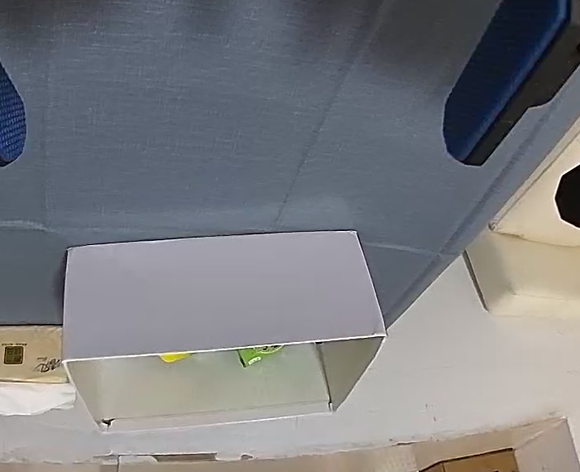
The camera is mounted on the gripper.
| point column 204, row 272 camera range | 449 millimetres |
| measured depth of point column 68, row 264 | 436 millimetres |
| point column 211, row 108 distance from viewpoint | 365 millimetres |
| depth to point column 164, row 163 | 397 millimetres |
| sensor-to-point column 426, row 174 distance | 462 millimetres |
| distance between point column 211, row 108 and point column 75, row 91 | 99 millimetres |
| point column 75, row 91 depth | 325 millimetres |
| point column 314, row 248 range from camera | 487 millimetres |
